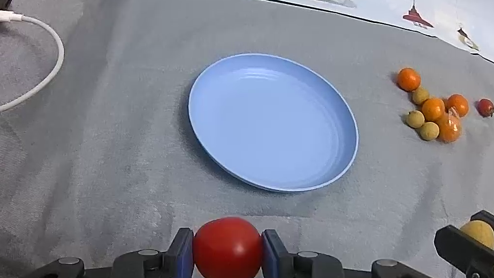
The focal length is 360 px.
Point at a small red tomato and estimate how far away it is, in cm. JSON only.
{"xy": [485, 106], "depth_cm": 51.4}
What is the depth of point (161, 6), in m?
0.524
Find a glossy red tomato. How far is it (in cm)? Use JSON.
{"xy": [227, 245], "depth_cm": 13.0}
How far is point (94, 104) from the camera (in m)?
0.390
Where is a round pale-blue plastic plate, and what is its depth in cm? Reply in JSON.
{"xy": [265, 117], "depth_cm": 42.2}
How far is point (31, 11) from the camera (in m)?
0.265
